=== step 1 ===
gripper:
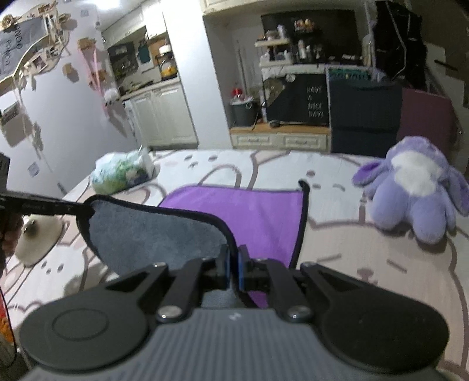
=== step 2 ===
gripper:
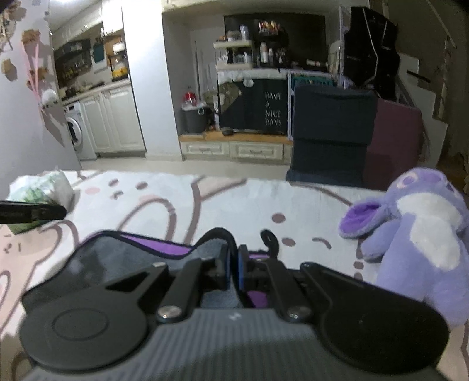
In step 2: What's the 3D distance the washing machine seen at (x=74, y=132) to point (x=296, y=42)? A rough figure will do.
Straight line: 280 cm.
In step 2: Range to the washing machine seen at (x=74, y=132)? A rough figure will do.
The washing machine seen at (x=74, y=132) sits about 221 cm away.
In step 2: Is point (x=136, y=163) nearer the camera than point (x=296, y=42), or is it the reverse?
Point (x=296, y=42) is closer.
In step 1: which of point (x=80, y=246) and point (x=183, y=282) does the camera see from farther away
I think point (x=80, y=246).
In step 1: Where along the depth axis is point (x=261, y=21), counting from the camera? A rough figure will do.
Roughly 167 cm from the viewpoint.
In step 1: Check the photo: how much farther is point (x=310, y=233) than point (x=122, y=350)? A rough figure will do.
Depth difference is 27 cm.
